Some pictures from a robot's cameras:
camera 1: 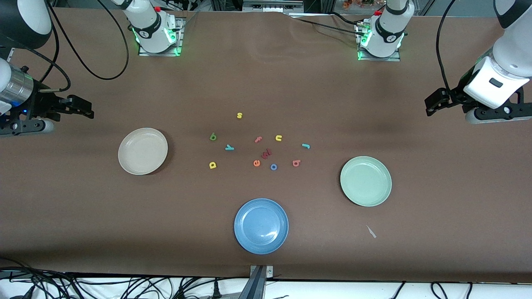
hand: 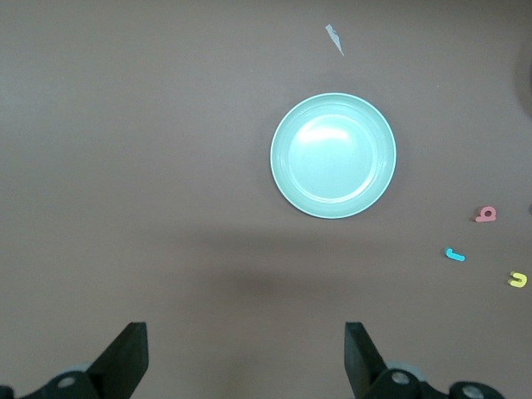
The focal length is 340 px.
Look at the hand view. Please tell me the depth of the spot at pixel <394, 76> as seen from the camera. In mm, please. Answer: 533
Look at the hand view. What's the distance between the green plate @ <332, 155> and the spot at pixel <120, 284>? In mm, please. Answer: 434
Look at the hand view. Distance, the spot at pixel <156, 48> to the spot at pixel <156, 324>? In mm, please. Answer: 475
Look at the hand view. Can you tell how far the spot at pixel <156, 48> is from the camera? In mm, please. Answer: 548
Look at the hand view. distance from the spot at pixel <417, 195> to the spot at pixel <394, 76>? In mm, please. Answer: 196
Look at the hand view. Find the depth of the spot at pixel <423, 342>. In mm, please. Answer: 576
